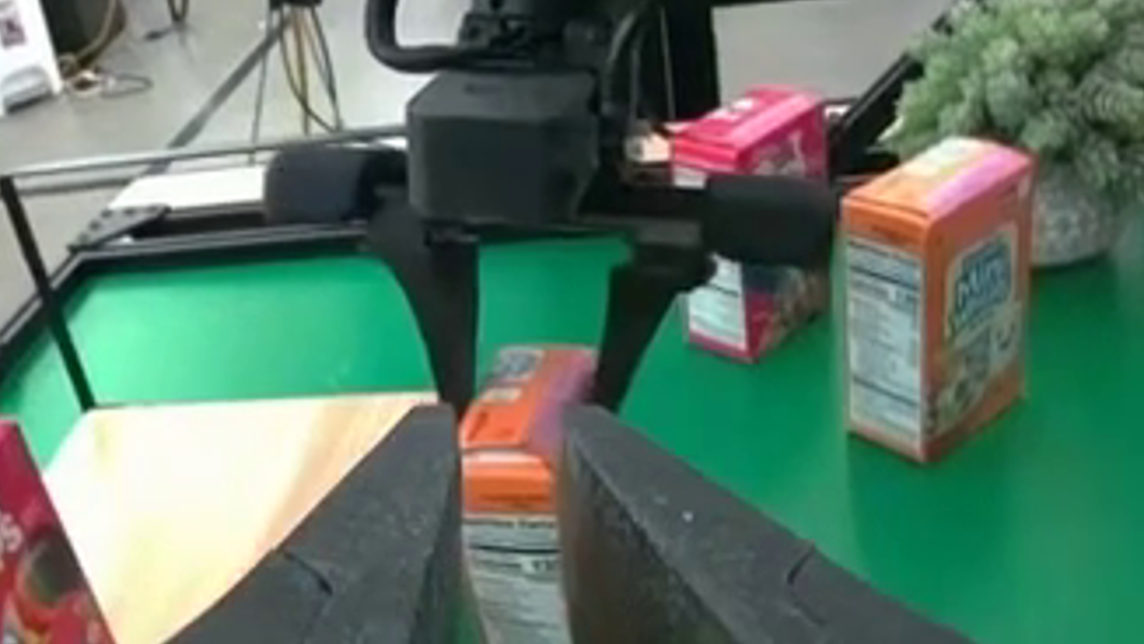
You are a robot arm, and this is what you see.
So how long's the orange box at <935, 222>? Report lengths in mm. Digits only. 135
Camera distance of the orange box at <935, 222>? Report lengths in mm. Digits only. 444
